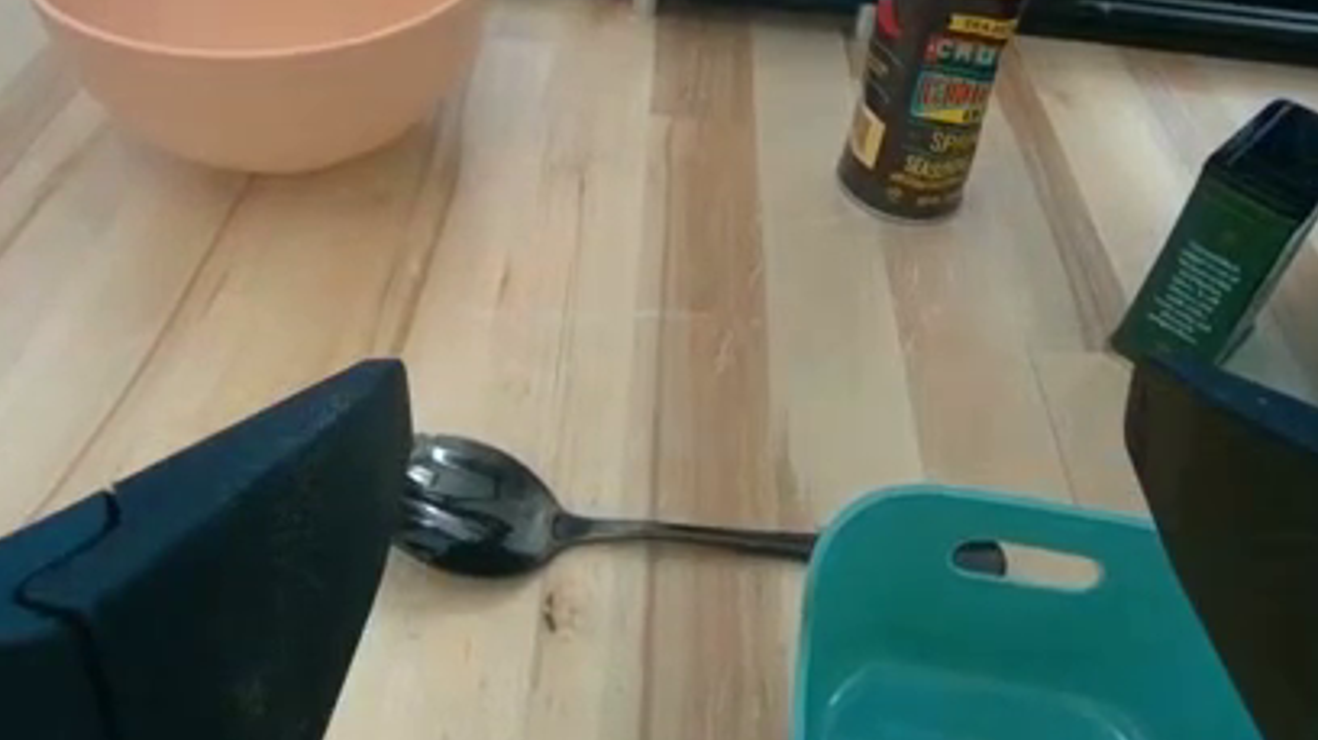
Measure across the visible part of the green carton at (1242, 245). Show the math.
True span ≈ 3.3 cm
Edges: (1184, 207), (1284, 272)
Span in the image = √((1284 − 1184)² + (272 − 207)²) = 119 px
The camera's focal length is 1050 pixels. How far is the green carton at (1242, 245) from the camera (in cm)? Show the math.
Depth = focal length × true span / span in the image = 1050 × 3.3 / 119 = 29.1 cm
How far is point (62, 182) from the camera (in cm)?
36.0
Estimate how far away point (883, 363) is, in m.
0.337
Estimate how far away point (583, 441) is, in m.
0.301
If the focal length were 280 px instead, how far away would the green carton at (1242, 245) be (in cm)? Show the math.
Depth = focal length × true span / span in the image = 280 × 3.3 / 119 = 7.8 cm
